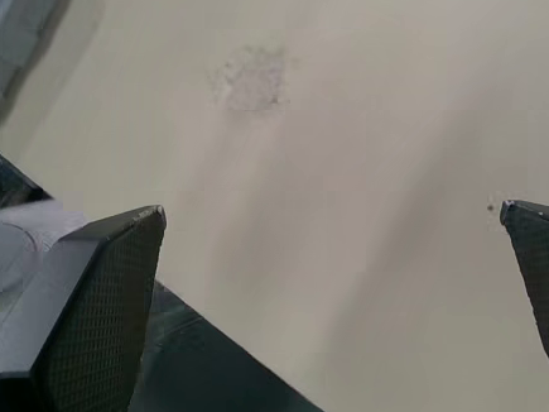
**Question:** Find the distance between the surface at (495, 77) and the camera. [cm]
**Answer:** approximately 13.2 cm

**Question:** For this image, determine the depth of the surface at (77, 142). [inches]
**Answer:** approximately 7.0 in

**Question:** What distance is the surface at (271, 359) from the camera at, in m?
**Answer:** approximately 0.148 m

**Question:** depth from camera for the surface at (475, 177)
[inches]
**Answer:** approximately 5.2 in

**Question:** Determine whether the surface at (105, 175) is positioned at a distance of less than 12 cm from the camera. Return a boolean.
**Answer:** false

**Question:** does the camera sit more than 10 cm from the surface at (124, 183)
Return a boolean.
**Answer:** true

